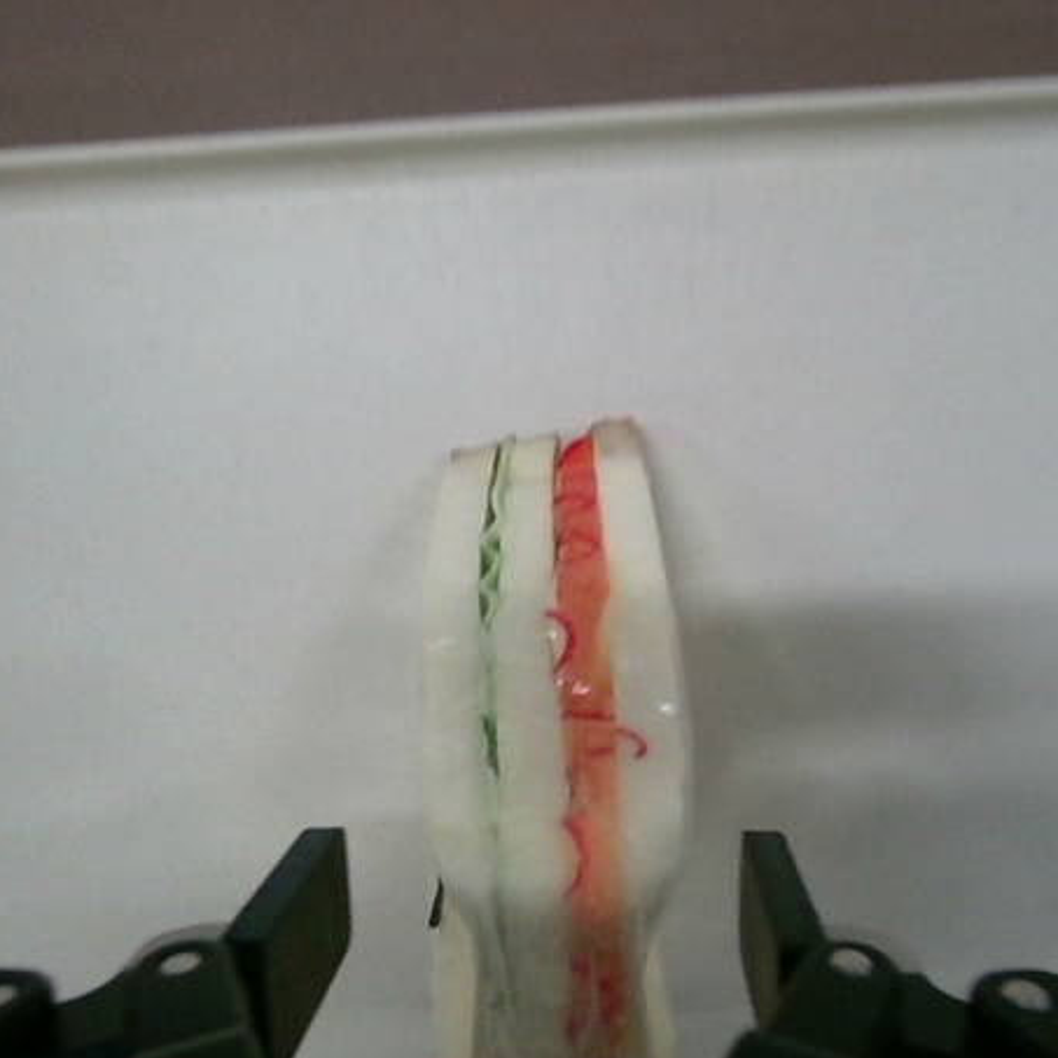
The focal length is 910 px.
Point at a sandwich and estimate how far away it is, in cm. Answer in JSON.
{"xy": [559, 774], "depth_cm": 15.4}
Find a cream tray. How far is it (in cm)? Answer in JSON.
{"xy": [986, 377], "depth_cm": 22.1}
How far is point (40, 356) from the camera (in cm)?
22.3
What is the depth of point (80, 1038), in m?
0.105
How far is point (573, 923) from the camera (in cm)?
14.5
